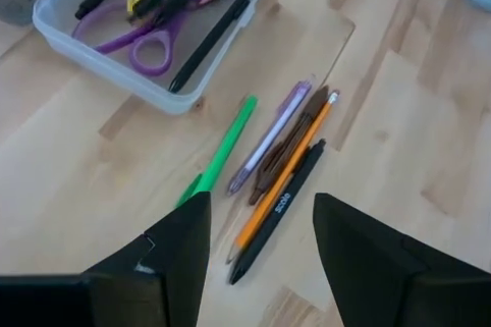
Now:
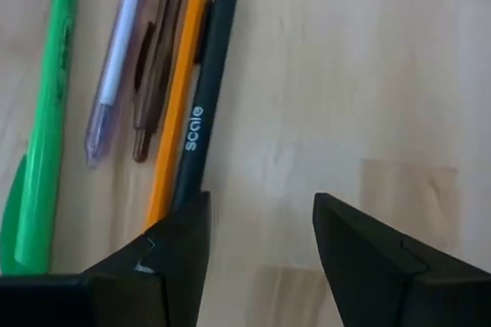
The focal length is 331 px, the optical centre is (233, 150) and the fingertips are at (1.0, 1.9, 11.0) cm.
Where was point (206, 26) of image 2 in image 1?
[304, 159]
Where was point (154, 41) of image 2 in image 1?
[281, 152]
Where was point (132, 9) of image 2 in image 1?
[276, 132]
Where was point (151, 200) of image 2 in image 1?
[244, 226]
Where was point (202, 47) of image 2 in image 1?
[302, 167]
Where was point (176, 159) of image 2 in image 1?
[267, 211]
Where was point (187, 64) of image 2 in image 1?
[293, 172]
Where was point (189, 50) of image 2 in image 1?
[293, 164]
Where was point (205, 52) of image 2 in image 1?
[303, 171]
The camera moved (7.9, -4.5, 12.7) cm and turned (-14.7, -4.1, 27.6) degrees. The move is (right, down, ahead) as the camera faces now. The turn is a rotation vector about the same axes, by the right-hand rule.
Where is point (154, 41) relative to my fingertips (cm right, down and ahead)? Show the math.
In image 1: (281, 152)
Lens distortion: small
With the camera's turn undone = (281, 152) rotated by (14.7, 4.1, -27.6) degrees = (281, 38)
Parallax in x = 281 - 154 = 127 px
Pixels from centre = 281 - 233 = 48 px
Depth = (focal length · move right - pixels from centre · move ahead) / parallax = (331 · 7.9 - 48 · 12.7) / 127 = (2614.9 - 609.6) / 127 = 2005.3 / 127 = 15.8 cm
Right of the camera = (x - centre x) · depth / focal length = (154 - 233) · 15.8 / 331 = -3.8 cm
Down from the camera = (y - centre y) · depth / focal length = (41 - 150) · 15.8 / 331 = -5.2 cm
From the fingertips = (right, down, depth) - fingertips = (-3.8, -5.2, 15.8) - (1.0, 1.9, 11.0) = (-4.8, -7.1, 4.8) cm
Between the fingers? no
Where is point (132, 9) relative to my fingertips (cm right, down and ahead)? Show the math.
In image 1: (276, 132)
Lens distortion: small
With the camera's turn undone = (276, 132) rotated by (14.7, 4.1, -27.6) degrees = (267, 21)
Parallax in x = 267 - 132 = 135 px
Pixels from centre = 267 - 233 = 34 px
Depth = (focal length · move right - pixels from centre · move ahead) / parallax = (331 · 7.9 - 34 · 12.7) / 135 = (2614.9 - 431.8) / 135 = 2183.1 / 135 = 16.2 cm
Right of the camera = (x - centre x) · depth / focal length = (132 - 233) · 16.2 / 331 = -4.9 cm
Down from the camera = (y - centre y) · depth / focal length = (9 - 150) · 16.2 / 331 = -6.9 cm
From the fingertips = (right, down, depth) - fingertips = (-4.9, -6.9, 16.2) - (1.0, 1.9, 11.0) = (-5.9, -8.8, 5.2) cm
Between the fingers? no
